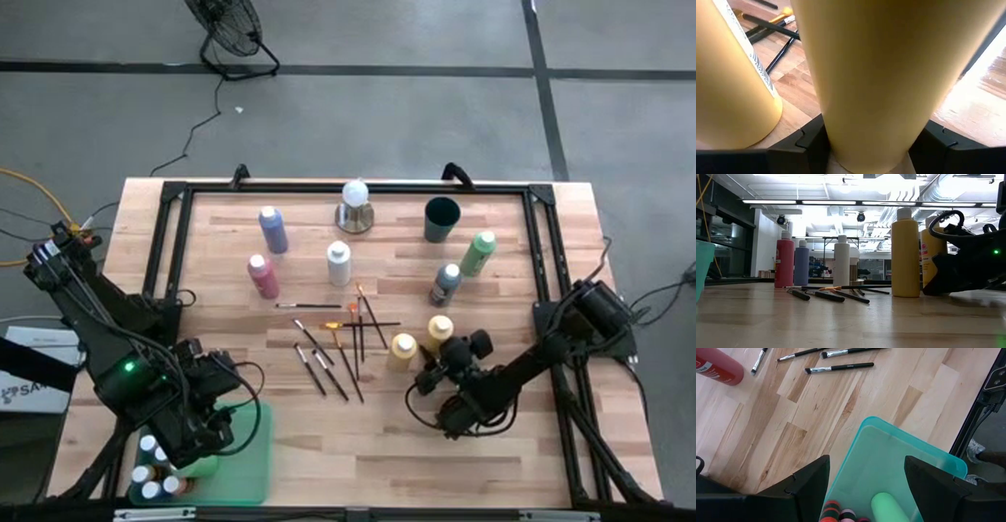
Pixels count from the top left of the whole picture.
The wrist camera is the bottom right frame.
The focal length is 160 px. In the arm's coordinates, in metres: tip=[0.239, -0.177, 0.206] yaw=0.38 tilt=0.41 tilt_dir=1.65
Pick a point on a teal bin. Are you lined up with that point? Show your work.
Teal bin: at (900, 464)
Where the gripper would land: (845, 450)
Error right in the picture ~ 0.110 m
Error up in the picture ~ -0.029 m
Picture right, in the arm's axes = (cos(yaw), sin(yaw)) = (cos(0.38), sin(0.38)) = (0.929, 0.371)
Picture up, in the arm's axes = (-sin(yaw), cos(yaw)) = (-0.371, 0.929)
Move = error right * picture right + error up * picture up = 0.110 * (0.929, 0.371) + (-0.029) * (-0.371, 0.929) = (0.113, 0.014) m
Target = tip + move = (0.239, -0.177) + (0.113, 0.014) = (0.352, -0.163) m
Length of the move = sqrt(0.113**2 + 0.014**2) = 0.114 m
Lined up (within 0.02 m)? 0.114 >= 0.02, so no
